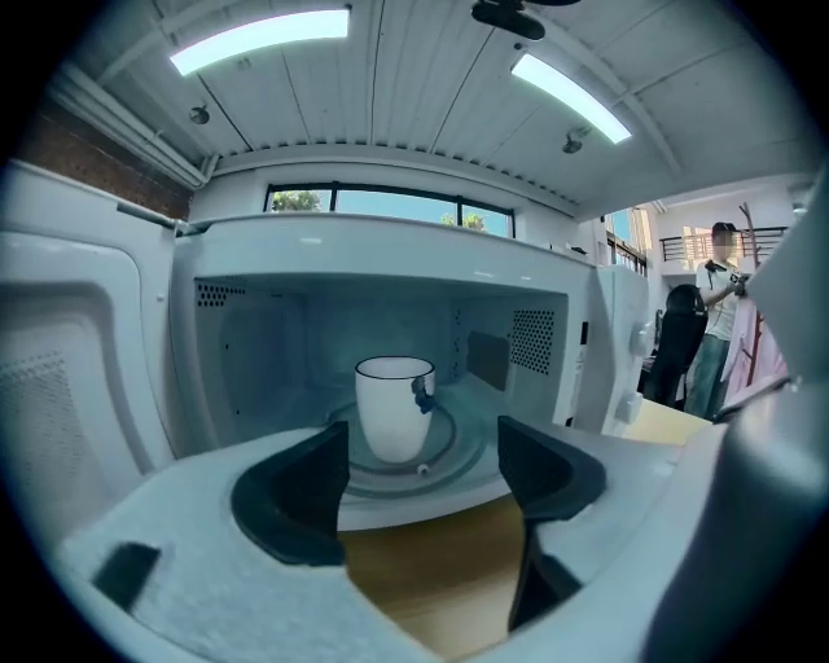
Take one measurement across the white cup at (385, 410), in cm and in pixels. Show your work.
Real size ~ 7.0 cm
Edge pixels: (358, 410), (433, 410)
Apparent size = 433 - 358 = 75 px
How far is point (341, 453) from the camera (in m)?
0.07
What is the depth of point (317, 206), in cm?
201.8
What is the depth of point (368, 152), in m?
1.74
